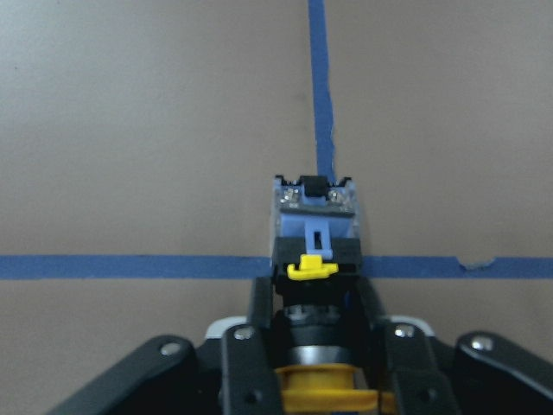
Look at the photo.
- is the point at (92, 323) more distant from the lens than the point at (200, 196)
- nope
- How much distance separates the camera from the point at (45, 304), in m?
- 0.155m
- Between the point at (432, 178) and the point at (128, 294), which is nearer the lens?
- the point at (128, 294)
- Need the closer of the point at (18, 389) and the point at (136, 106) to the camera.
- the point at (18, 389)
